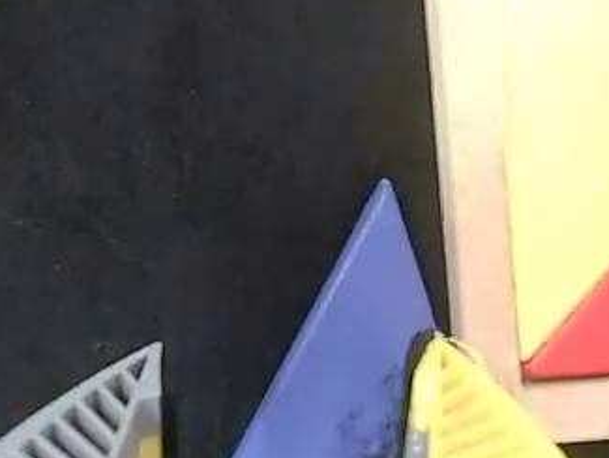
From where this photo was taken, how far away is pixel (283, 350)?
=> Approx. 15.8 cm
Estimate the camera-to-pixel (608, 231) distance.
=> Approx. 16.3 cm
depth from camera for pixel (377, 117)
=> Approx. 16.0 cm
